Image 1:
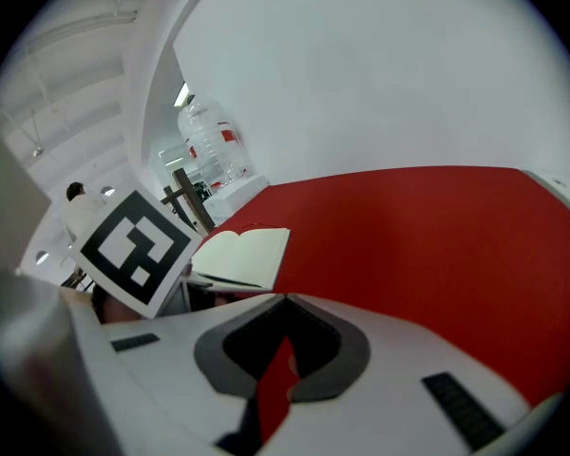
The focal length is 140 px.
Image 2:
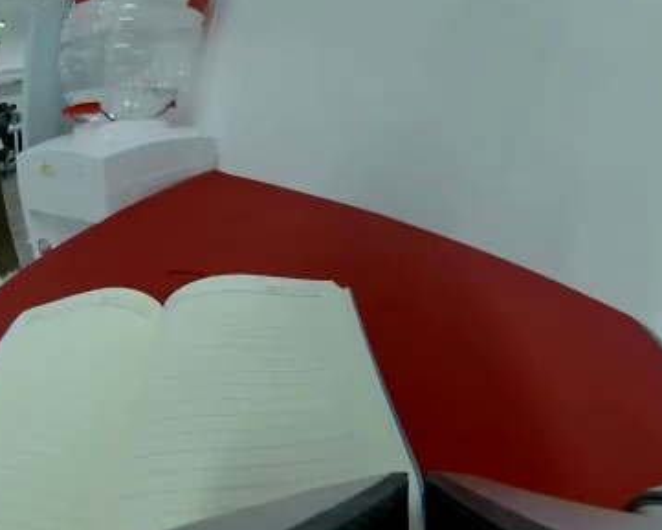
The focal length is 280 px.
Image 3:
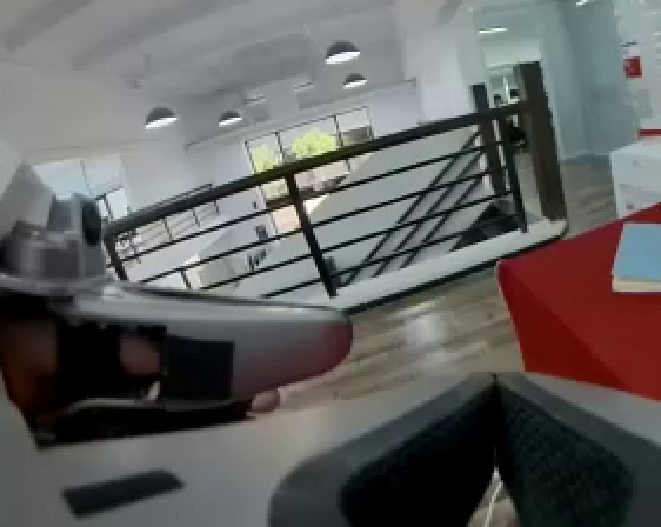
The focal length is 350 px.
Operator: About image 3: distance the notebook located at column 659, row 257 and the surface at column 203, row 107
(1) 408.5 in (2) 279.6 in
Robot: (2)
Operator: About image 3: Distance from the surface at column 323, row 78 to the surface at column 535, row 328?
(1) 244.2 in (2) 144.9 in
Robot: (1)
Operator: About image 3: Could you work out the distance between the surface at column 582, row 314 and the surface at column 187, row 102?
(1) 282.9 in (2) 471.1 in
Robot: (1)
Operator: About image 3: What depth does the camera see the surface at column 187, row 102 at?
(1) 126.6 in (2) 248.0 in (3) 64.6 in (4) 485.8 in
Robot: (2)
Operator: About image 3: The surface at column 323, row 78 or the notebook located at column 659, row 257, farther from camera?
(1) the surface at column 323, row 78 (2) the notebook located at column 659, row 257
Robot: (1)
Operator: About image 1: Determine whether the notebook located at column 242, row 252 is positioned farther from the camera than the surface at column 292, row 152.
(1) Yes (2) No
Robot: (2)
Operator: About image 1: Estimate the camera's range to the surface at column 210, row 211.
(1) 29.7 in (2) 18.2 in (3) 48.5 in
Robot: (1)
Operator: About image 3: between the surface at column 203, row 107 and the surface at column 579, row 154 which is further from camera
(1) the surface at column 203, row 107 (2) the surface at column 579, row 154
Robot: (1)
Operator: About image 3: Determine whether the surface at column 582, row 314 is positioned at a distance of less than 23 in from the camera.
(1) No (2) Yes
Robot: (2)
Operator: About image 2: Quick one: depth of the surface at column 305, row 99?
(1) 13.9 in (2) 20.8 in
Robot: (2)
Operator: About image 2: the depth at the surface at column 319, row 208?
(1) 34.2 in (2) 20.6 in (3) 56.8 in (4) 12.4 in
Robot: (2)
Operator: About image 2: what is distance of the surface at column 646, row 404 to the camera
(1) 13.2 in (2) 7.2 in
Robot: (2)
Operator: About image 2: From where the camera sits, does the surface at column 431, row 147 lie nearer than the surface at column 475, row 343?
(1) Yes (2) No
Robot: (2)
